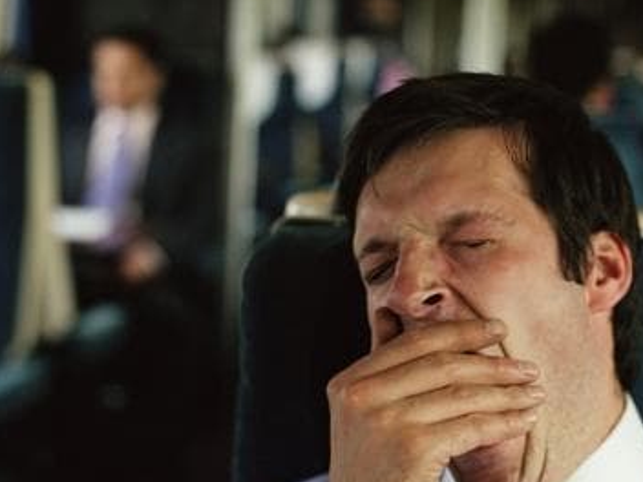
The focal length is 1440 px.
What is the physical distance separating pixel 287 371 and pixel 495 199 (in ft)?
1.14

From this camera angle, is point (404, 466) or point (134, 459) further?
point (134, 459)

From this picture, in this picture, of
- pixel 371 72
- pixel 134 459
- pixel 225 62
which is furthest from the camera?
pixel 371 72

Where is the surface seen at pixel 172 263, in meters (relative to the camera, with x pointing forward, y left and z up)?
(4.52, 0.46, -0.07)

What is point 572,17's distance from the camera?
408 centimetres

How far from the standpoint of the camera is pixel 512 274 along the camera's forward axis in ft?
3.89

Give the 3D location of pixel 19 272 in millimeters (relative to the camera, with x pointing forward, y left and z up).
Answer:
(3043, 624, -68)

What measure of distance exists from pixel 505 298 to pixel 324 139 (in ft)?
29.6

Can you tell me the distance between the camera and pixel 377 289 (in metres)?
1.22

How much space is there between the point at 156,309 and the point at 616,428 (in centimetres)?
281

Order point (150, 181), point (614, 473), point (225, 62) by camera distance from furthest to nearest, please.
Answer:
point (225, 62) → point (150, 181) → point (614, 473)

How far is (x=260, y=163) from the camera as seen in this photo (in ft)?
29.5

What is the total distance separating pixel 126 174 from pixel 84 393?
1930mm

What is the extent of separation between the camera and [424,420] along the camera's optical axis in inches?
40.7

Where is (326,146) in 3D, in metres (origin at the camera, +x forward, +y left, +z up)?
(10.13, -0.03, 0.66)

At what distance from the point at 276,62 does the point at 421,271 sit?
8.68 m

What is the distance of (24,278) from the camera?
305 cm

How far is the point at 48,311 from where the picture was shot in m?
3.17

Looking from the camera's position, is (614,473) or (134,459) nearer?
(614,473)

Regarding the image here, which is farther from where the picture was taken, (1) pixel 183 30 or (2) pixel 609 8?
(2) pixel 609 8

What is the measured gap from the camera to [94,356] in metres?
3.16

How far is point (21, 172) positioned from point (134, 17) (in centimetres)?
302

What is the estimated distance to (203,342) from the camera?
4845 mm
